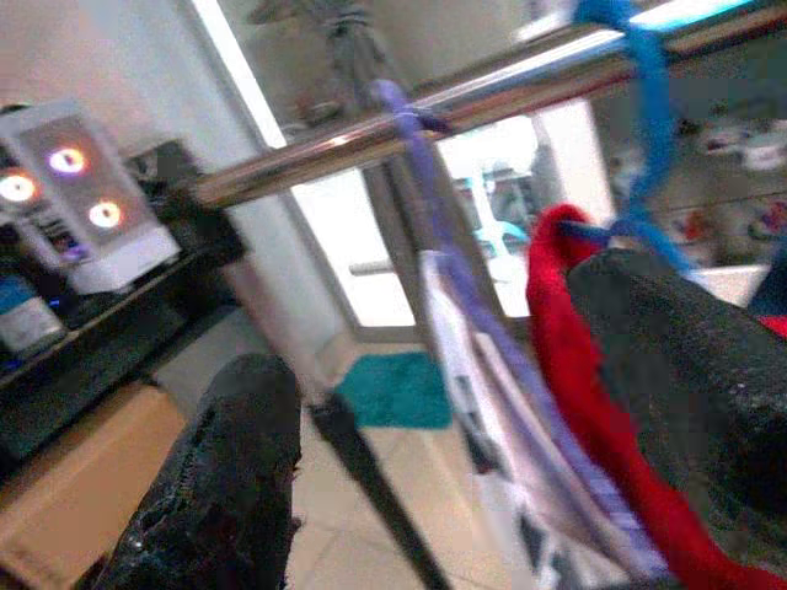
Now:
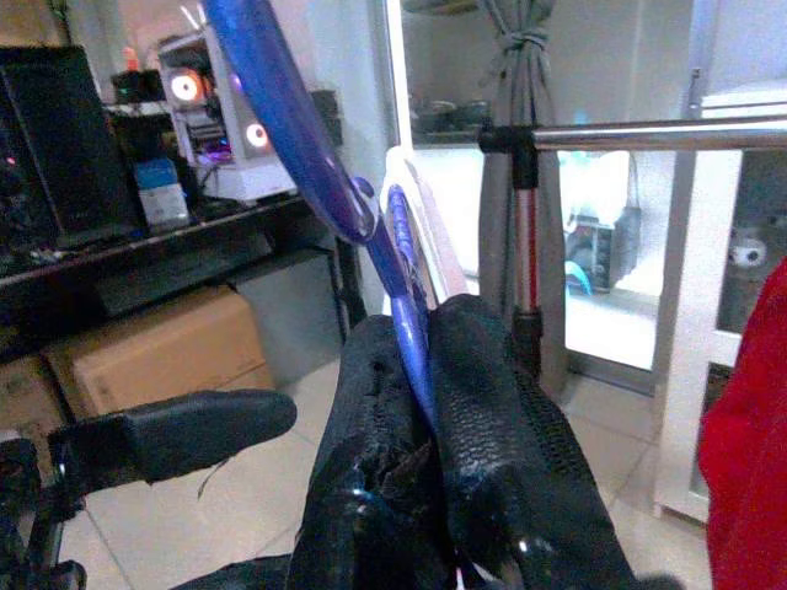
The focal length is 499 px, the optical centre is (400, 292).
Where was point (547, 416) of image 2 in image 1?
on the gripper
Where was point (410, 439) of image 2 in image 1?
on the gripper
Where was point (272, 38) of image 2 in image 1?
moved
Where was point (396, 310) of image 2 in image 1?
moved
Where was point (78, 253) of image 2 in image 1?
out of view
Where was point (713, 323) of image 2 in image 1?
hidden
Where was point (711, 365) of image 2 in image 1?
hidden
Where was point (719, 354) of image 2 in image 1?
hidden
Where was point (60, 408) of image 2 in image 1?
out of view
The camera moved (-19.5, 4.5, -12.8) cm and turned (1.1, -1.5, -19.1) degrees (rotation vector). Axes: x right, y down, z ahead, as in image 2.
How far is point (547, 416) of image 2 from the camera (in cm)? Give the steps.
In image 1: it moves with the camera, so can't triangulate
Estimated depth ≈ 6.2 cm
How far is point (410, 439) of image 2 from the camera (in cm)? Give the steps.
In image 1: it moves with the camera, so can't triangulate
Estimated depth ≈ 6.3 cm
